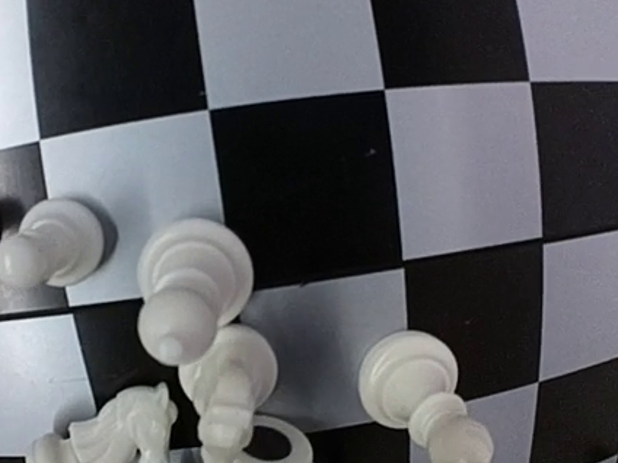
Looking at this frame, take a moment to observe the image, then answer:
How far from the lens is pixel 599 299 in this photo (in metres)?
0.101

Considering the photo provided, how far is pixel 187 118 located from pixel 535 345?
0.085 metres

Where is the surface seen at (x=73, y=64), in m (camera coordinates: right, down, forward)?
(-0.041, -0.030, 0.078)

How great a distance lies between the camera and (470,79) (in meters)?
0.089

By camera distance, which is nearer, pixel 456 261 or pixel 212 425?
pixel 212 425

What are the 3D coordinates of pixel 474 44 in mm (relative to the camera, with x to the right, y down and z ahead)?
(32, -36, 88)

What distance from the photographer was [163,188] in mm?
84

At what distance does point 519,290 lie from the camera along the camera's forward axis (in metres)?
0.097

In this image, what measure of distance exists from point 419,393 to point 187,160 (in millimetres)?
57

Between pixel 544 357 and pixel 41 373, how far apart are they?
0.349ft

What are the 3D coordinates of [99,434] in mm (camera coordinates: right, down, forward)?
(-38, 37, 80)

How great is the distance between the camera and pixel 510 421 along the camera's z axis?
0.333 feet

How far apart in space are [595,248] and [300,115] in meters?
0.070

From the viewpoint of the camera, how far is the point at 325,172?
87 mm

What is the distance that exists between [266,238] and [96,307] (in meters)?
0.034

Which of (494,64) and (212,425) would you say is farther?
(494,64)

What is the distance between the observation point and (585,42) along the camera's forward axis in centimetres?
9.2

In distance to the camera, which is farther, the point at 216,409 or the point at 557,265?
the point at 557,265

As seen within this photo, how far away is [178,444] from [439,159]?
0.248 ft

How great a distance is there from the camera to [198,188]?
0.085 meters

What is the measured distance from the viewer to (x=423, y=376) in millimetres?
84
